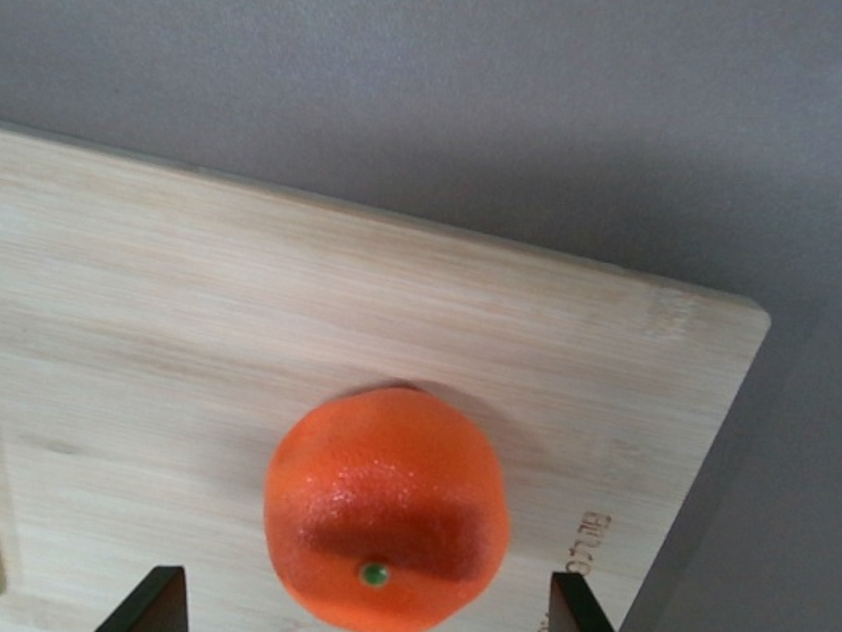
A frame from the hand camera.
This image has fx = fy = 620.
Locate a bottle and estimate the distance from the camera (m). I can't find the bottle in this picture.
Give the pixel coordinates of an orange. (387, 511)
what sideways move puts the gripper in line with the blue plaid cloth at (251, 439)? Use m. This image doesn't seem to have a blue plaid cloth in it.
